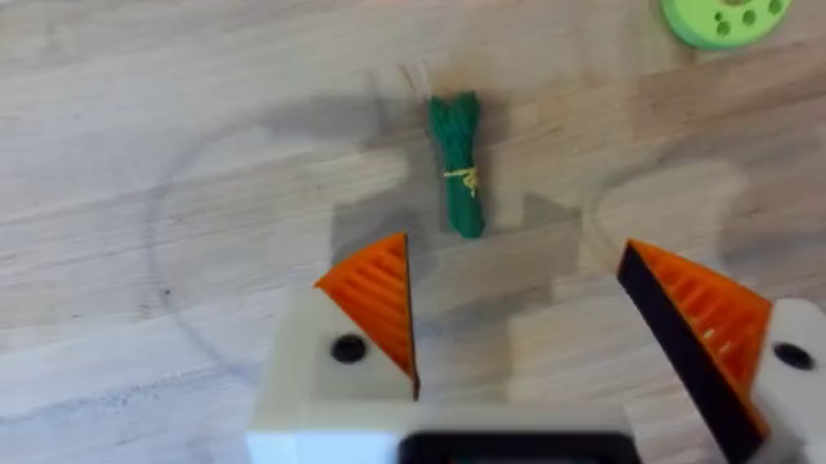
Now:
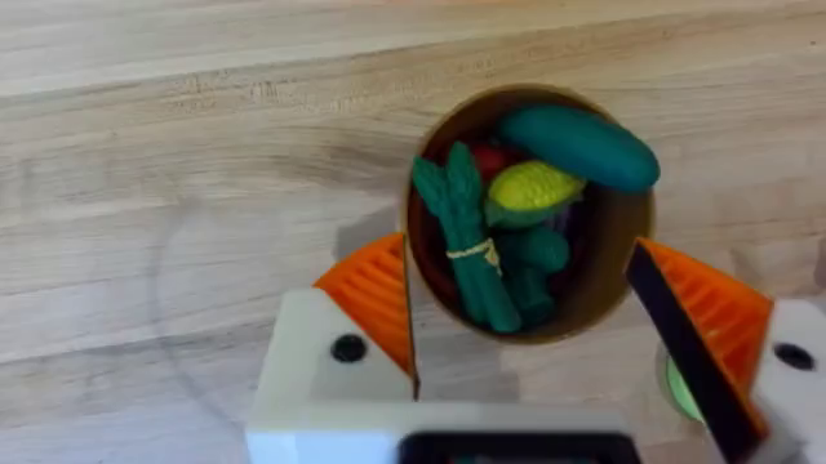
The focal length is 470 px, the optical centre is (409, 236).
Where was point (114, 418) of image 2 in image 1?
[82, 67]
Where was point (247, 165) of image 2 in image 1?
out of view
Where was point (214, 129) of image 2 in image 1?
out of view
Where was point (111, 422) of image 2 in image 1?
[80, 71]
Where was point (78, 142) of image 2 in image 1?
out of view
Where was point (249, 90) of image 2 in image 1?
out of view
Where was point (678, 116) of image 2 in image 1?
out of view
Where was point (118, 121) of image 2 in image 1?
out of view
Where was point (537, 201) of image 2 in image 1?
out of view
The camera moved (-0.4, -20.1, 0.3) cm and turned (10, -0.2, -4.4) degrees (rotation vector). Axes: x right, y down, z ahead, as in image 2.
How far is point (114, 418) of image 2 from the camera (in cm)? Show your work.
Same point in image 1: (82, 67)
Lens distortion: small
Corrected for the turn = (82, 67) rotated by (-10, 0.2, 4.4) degrees = (111, 132)
Shift in y = 132 - 418 = -286 px
Pixels from centre = 132 - 236 = -104 px
Depth = (focal length * move down - pixels from centre * move ahead) / shift = (470 * (-20.1) - (-104) * 0.3) / (-286) = (-9447 - (-31.2)) / (-286) = -9415.8 / (-286) = 32.9 cm
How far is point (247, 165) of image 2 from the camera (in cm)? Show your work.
Same point in image 1: out of view, so can't triangulate
Depth by eye ~ 33.7 cm
